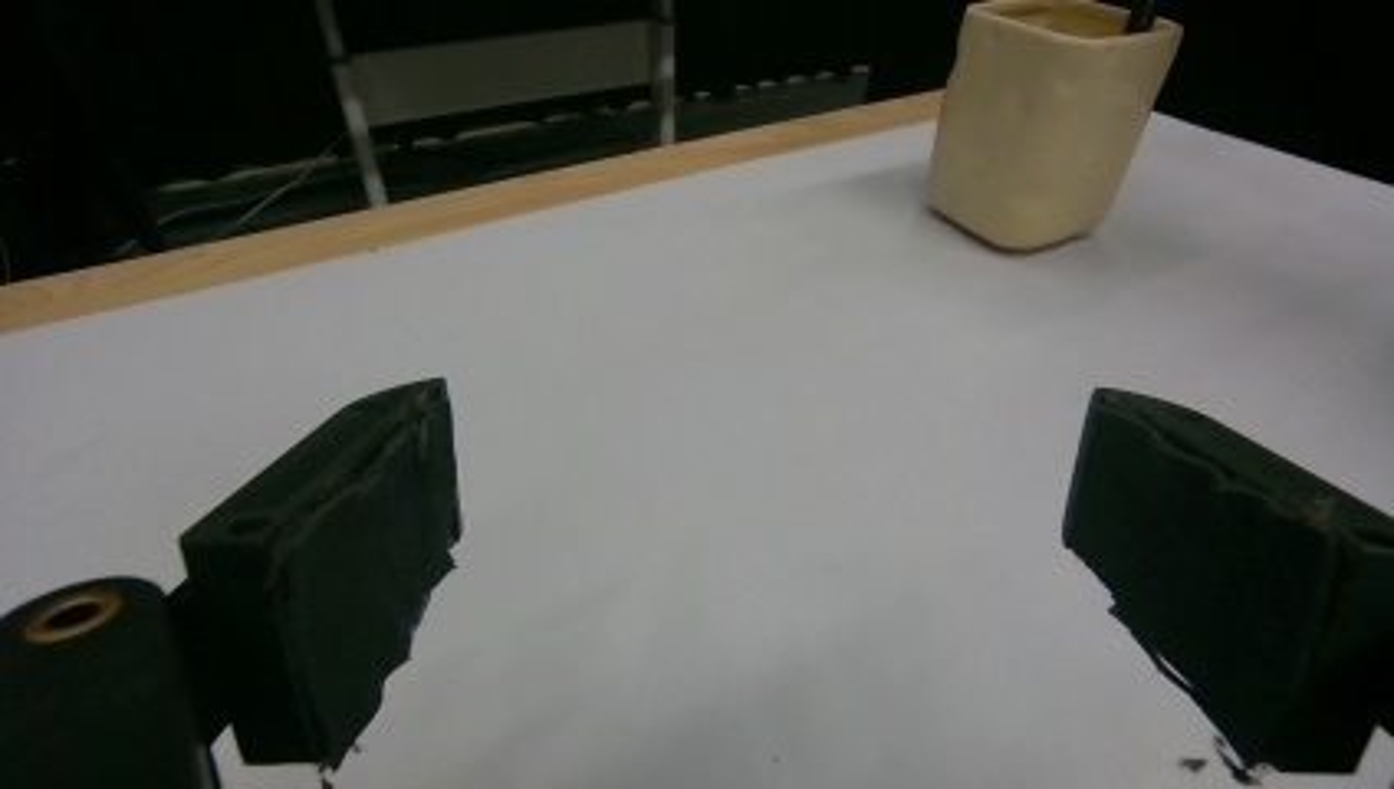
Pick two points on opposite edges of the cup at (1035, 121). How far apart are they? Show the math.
Actual size ≈ 10.1 cm
Endpoints: (945, 98), (1136, 147)
Apparent size = √((1136 - 945)² + (147 - 98)²) = 197 px
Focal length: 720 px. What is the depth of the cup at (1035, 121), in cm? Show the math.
Depth = focal length × actual size / apparent size = 720 × 10.1 / 197 = 36.9 cm
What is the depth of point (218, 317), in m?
0.33
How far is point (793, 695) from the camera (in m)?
0.20
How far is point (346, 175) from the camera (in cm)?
190.4
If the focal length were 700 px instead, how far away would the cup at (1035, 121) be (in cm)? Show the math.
Depth = focal length × actual size / apparent size = 700 × 10.1 / 197 = 35.9 cm
